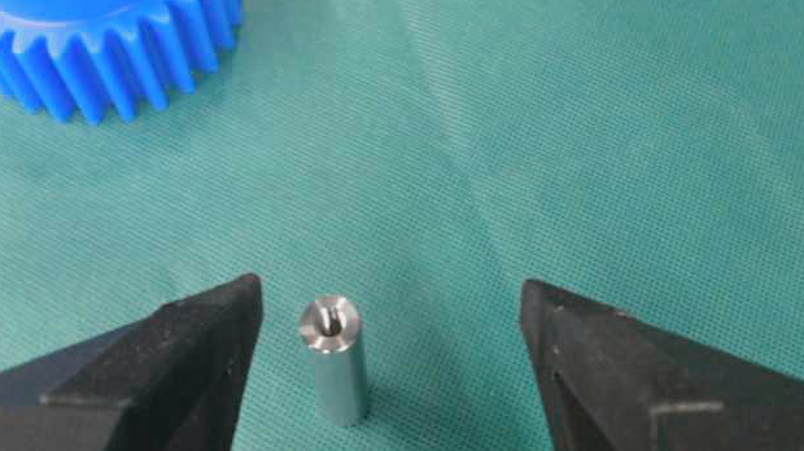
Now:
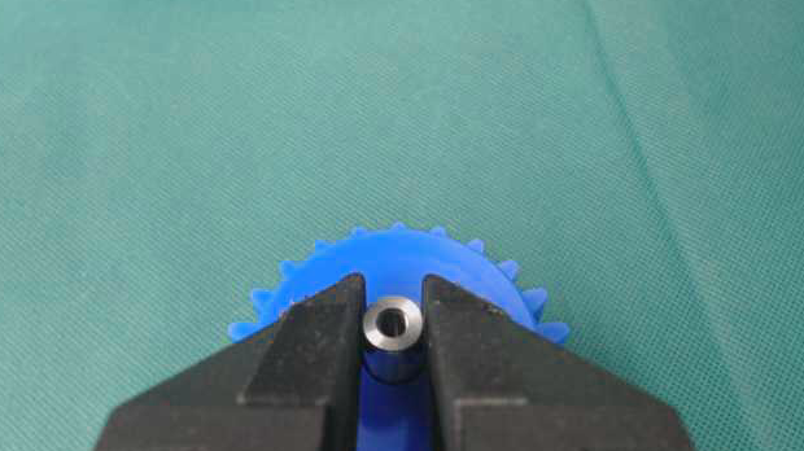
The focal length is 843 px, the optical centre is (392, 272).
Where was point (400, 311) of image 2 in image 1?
moved
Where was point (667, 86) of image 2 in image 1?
out of view
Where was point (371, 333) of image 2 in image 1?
moved
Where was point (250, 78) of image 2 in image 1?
out of view
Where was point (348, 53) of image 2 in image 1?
out of view
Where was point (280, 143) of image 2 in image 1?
out of view
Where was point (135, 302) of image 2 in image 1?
out of view
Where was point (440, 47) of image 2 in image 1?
out of view
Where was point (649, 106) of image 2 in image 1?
out of view
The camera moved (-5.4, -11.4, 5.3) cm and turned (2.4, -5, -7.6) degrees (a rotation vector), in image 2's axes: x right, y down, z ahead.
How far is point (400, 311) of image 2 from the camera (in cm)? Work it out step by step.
Same point in image 1: it moved, so can't triangulate
Depth by eye: about 14.4 cm
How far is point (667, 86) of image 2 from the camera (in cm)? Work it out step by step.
Same point in image 1: out of view, so can't triangulate
Depth by eye: about 26.2 cm
